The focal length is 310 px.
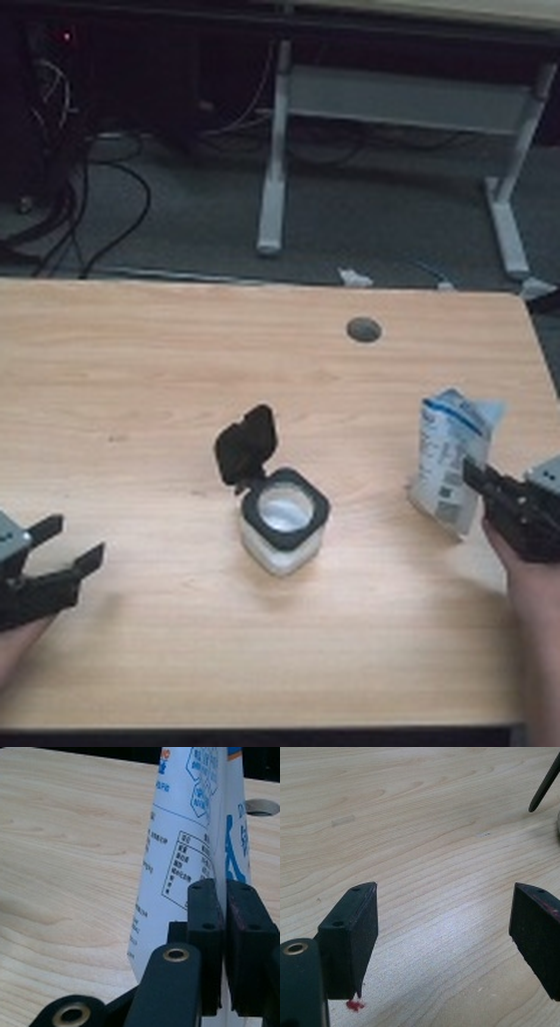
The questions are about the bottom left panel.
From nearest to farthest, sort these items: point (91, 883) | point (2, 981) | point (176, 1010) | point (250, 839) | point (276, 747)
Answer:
point (176, 1010)
point (2, 981)
point (91, 883)
point (250, 839)
point (276, 747)

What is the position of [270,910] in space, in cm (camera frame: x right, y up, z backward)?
(10.0, -1.8, -22.9)

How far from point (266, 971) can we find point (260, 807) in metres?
0.336

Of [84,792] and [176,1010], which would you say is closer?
[176,1010]

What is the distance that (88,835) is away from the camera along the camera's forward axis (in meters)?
0.356

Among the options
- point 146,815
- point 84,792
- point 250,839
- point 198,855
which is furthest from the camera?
point 84,792

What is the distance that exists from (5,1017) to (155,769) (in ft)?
1.363

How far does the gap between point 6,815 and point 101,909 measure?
9.34 inches

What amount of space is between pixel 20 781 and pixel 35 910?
0.325 m

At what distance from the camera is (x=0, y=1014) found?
0.197m

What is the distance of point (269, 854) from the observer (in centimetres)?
28.5

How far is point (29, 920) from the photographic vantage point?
0.852 ft

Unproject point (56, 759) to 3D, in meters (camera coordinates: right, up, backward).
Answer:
(-0.142, 0.224, -0.588)

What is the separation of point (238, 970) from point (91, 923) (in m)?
0.183

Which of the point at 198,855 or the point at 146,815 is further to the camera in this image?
the point at 146,815

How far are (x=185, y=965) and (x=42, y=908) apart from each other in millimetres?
221

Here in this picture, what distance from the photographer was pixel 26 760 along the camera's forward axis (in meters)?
0.598

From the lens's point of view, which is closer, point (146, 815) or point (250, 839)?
point (250, 839)

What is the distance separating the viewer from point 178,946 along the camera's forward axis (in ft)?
0.241

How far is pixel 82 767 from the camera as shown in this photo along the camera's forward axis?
538mm

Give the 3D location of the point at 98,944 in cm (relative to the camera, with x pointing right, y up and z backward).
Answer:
(-2.8, -4.1, -22.9)

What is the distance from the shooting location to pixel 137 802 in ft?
1.344

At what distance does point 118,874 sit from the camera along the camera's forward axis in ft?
0.956
